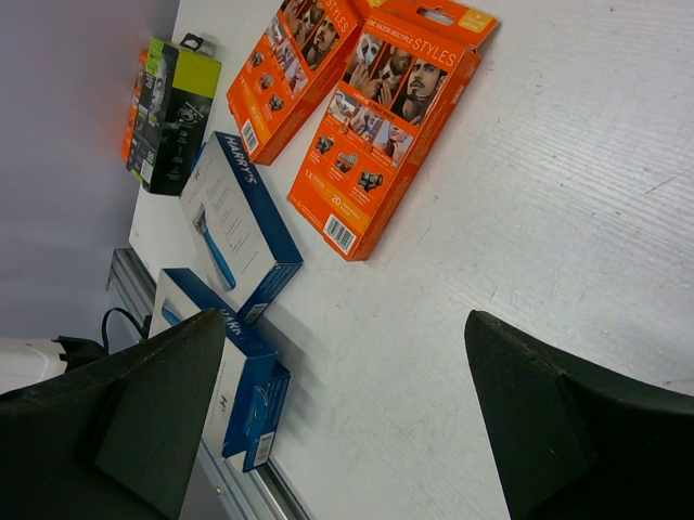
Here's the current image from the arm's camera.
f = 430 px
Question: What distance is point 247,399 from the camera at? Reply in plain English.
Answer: The camera is separated from point 247,399 by 38.2 centimetres.

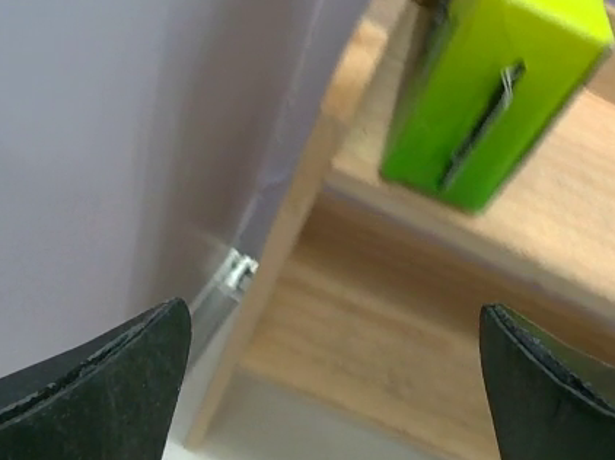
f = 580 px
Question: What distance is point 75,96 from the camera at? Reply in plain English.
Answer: The camera is separated from point 75,96 by 23.2 centimetres.

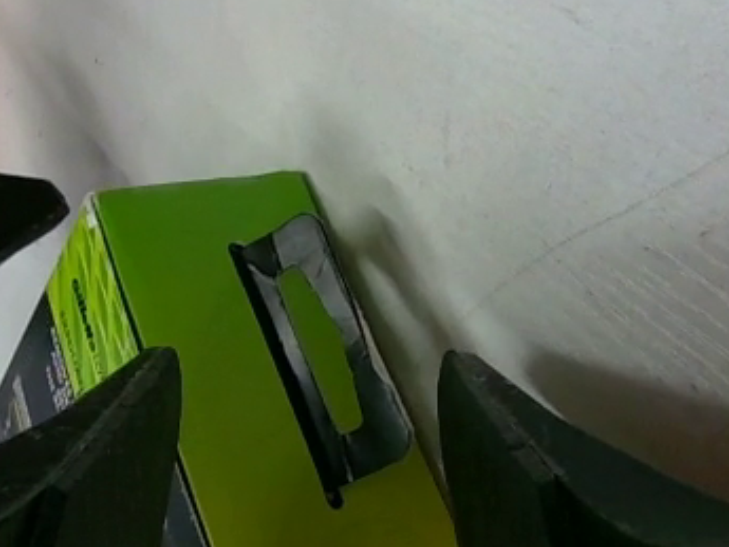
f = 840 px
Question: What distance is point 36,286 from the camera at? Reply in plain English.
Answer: The camera is separated from point 36,286 by 38.5 centimetres.

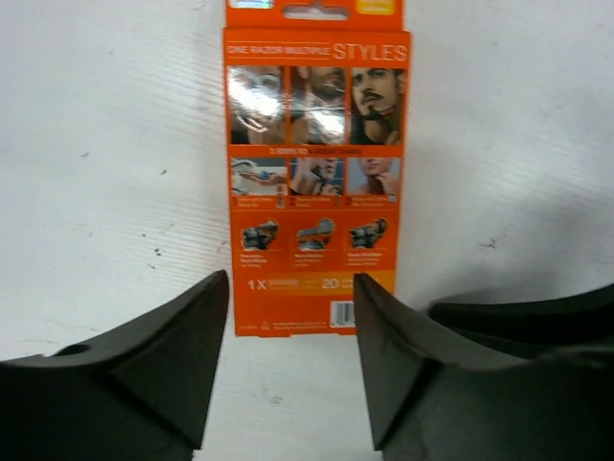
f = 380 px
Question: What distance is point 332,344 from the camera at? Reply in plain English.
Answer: The camera is separated from point 332,344 by 26.5 centimetres.

